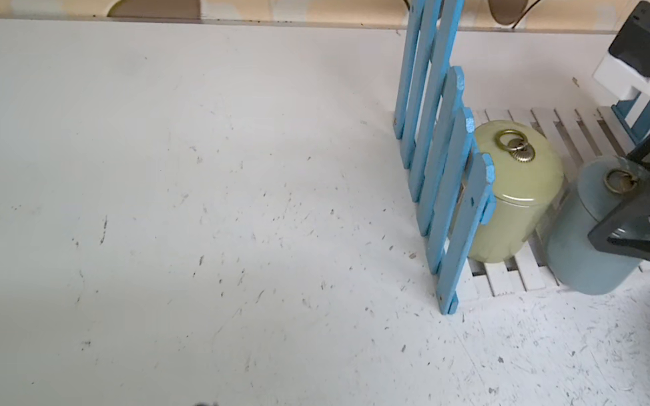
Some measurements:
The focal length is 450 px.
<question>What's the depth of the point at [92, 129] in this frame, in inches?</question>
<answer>Around 18.2 in.</answer>
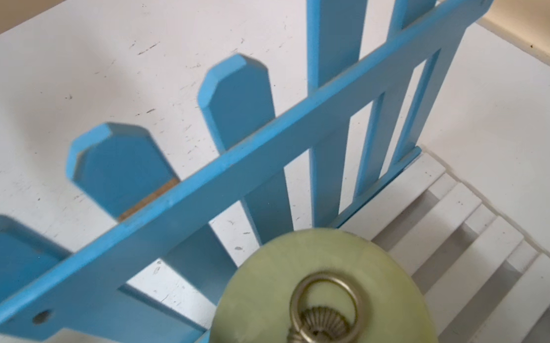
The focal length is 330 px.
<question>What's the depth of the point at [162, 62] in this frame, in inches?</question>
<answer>Around 13.3 in.</answer>
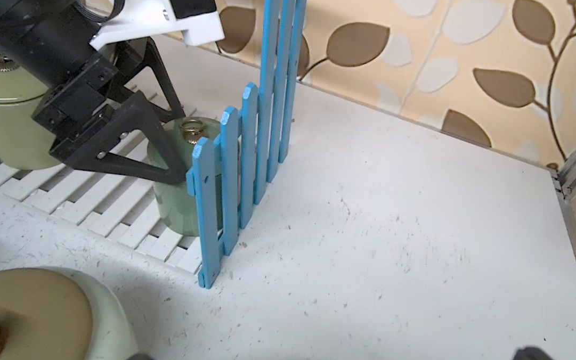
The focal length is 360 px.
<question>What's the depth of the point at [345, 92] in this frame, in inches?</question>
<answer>Around 25.6 in.</answer>
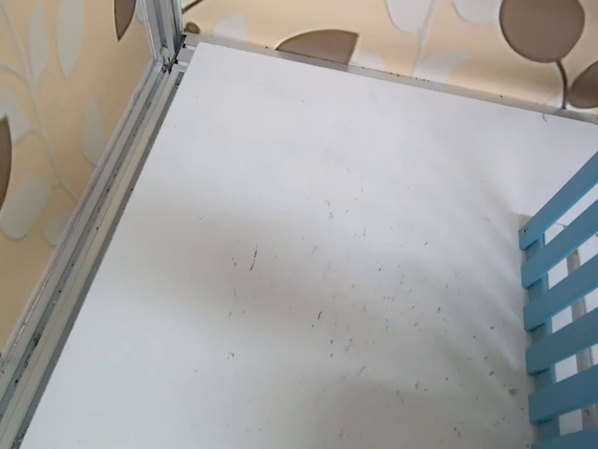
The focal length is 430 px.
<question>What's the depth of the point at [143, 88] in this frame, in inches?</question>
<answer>Around 20.7 in.</answer>
